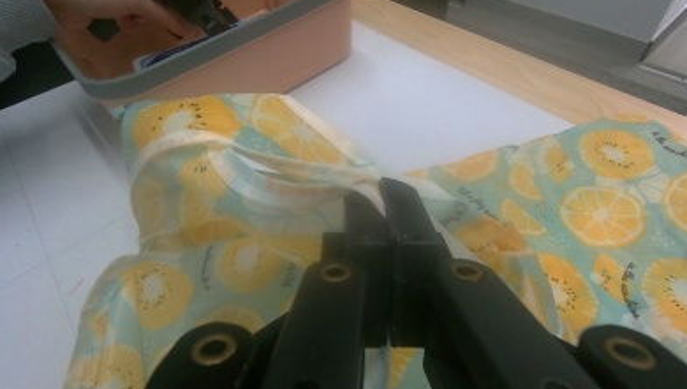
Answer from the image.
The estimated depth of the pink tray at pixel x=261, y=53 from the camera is 338 mm.
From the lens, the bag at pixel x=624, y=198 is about 270 mm away.
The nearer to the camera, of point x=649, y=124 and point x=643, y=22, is point x=649, y=124.
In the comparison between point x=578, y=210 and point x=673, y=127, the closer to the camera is point x=578, y=210.
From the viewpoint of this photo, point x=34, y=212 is 323 mm away.
